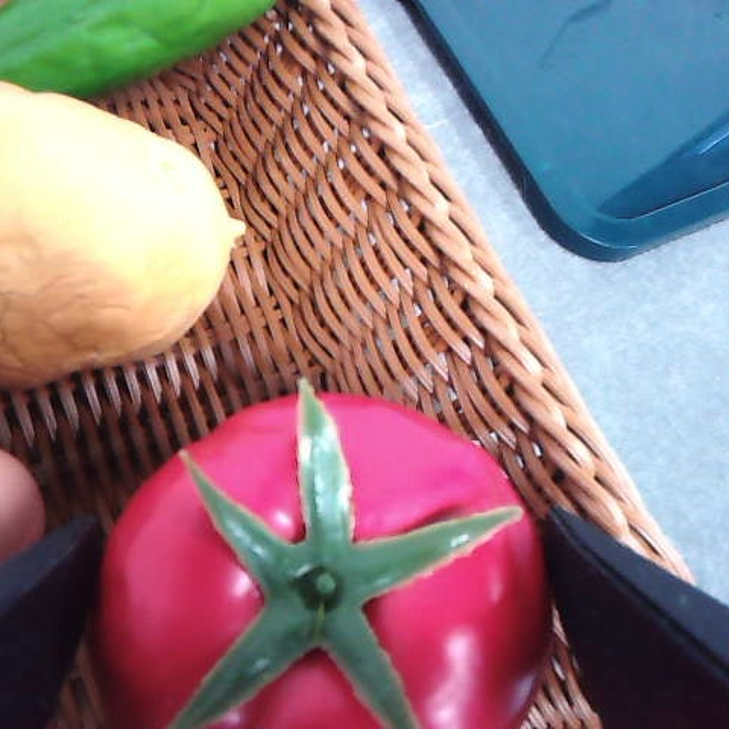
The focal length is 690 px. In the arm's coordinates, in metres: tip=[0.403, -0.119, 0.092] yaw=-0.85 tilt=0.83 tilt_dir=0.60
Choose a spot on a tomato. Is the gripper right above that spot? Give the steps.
Tomato: pixel (327, 577)
Where the gripper would land: (329, 530)
Gap right in the image: about -0.003 m
Gap up in the image: about -0.011 m
Image right, in the arm's axes = (cos(yaw), sin(yaw)) = (cos(-0.85), sin(-0.85)) = (0.660, -0.751)
Image up, in the arm's axes = (-sin(yaw), cos(yaw)) = (0.751, 0.660)
Move = gap right * image right + gap up * image up = -0.003 * (0.660, -0.751) + (-0.011) * (0.751, 0.660) = (-0.010, -0.005) m
New position = tip + move = (0.403, -0.119) + (-0.010, -0.005) = (0.393, -0.124) m
Distance to move = sqrt((-0.010)^2 + (-0.005)^2) = 0.011 m
Lined up (within 0.02 m)? 0.011 < 0.02, so yes
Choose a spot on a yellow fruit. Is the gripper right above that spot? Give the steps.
Yellow fruit: pixel (11, 228)
Where the gripper would land: (329, 530)
Gap right in the image: about -0.062 m
Gap up in the image: about 0.053 m
Image right, in the arm's axes = (cos(yaw), sin(yaw)) = (cos(-0.85), sin(-0.85)) = (0.660, -0.751)
Image up, in the arm's axes = (-sin(yaw), cos(yaw)) = (0.751, 0.660)
Move = gap right * image right + gap up * image up = -0.062 * (0.660, -0.751) + 0.053 * (0.751, 0.660) = (-0.001, 0.082) m
New position = tip + move = (0.403, -0.119) + (-0.001, 0.082) = (0.402, -0.037) m
Distance to move = sqrt((-0.001)^2 + 0.082^2) = 0.082 m
Lined up (within 0.02 m)? 0.082 >= 0.02, so no
